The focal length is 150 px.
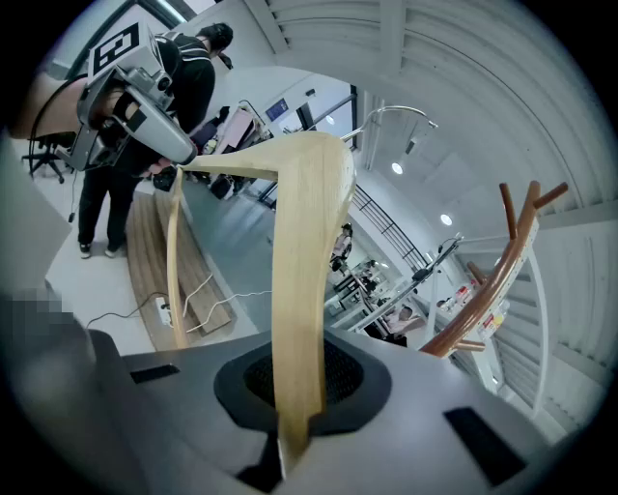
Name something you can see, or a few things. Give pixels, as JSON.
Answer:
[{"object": "hanger", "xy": [304, 252]}, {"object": "boards", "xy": [155, 262]}, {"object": "coat rack", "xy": [502, 281]}]

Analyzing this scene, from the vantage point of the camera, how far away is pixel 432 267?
878 millimetres

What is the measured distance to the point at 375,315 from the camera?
37.70 inches
